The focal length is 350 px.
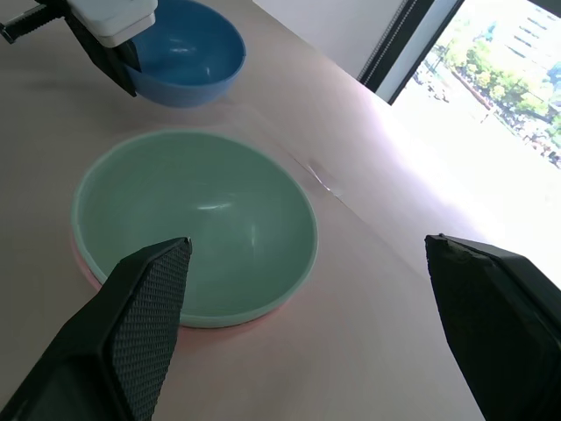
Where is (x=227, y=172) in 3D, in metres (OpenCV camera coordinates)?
(-0.039, -0.031, 0.279)

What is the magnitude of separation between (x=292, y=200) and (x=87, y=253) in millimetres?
148

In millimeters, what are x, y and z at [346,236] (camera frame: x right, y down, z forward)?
(70, 26, 344)

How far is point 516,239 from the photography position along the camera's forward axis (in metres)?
0.503

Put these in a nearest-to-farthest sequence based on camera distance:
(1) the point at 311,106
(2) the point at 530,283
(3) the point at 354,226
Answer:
(2) the point at 530,283, (3) the point at 354,226, (1) the point at 311,106

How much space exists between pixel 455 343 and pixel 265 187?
0.683 feet

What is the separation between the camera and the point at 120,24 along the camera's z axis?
216 millimetres

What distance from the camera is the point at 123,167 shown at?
22.0cm

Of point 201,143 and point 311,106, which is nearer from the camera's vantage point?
point 201,143

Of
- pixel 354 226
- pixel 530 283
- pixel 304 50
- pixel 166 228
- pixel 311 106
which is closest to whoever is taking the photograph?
pixel 530 283

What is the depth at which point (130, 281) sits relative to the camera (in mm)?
70

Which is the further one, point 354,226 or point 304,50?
point 304,50

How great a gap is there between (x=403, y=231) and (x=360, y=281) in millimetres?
117

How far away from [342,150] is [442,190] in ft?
0.562

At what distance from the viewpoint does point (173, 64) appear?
378 mm

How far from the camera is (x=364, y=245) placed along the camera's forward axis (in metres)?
0.347

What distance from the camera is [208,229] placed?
26.9cm

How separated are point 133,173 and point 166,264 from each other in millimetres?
167

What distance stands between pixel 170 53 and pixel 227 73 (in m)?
0.070

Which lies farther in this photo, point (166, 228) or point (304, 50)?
point (304, 50)

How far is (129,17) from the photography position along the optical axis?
0.707 ft

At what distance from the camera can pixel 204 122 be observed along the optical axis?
37.7 centimetres

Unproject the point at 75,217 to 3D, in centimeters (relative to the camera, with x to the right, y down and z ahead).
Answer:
(-10.0, 0.4, 17.1)
